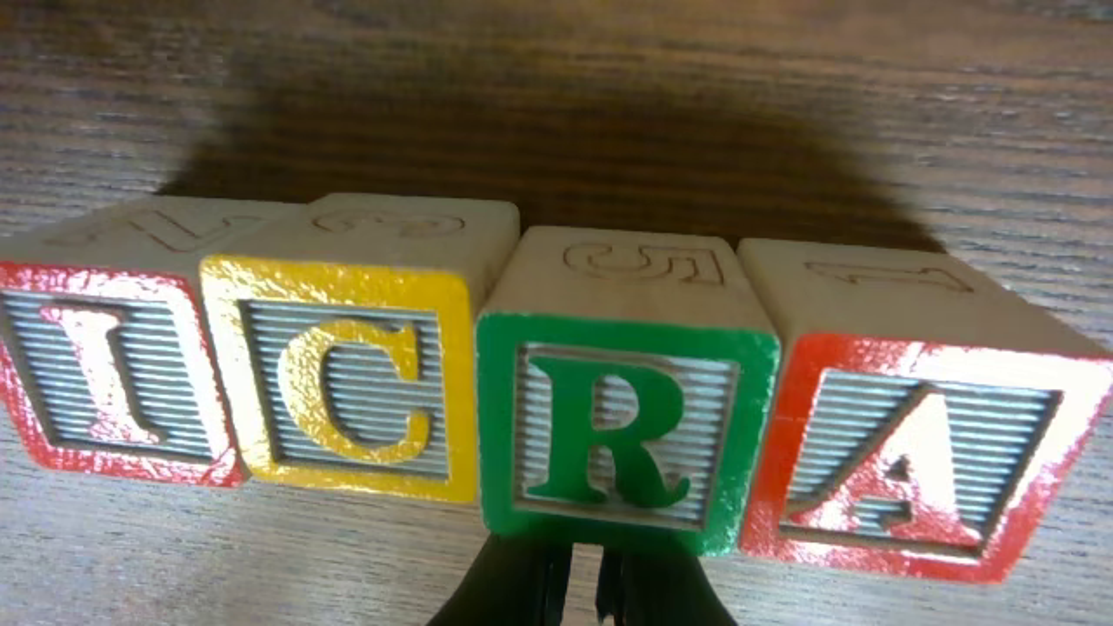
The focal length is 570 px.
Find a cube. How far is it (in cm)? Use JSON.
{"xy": [345, 294], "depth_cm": 5.8}
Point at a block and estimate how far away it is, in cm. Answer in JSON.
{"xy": [945, 388], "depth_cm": 5.5}
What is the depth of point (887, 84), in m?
0.071
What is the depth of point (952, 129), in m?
0.072
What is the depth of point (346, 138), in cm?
8.1
